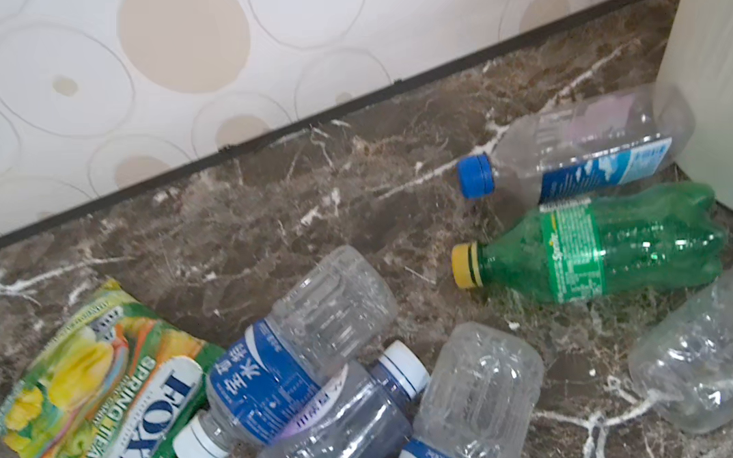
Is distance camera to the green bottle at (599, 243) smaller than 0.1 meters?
No.
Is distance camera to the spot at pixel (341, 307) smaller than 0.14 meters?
No.
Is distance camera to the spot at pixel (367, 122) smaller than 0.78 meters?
Yes.
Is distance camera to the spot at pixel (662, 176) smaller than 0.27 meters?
No.
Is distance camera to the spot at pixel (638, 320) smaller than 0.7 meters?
Yes.
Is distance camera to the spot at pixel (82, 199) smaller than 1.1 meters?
Yes.
